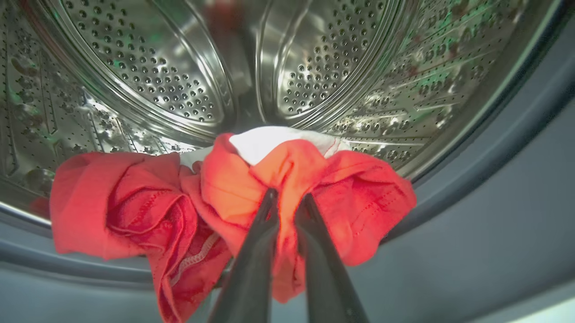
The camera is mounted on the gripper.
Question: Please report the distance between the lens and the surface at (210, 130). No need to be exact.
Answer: ~0.42 m

